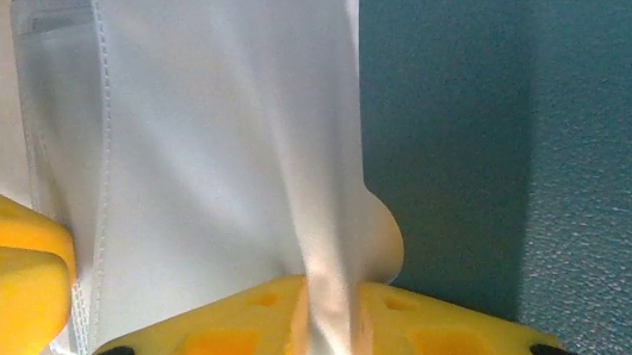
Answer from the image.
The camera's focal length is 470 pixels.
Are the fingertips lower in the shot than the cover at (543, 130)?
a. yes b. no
a. yes
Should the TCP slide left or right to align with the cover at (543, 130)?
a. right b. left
a. right
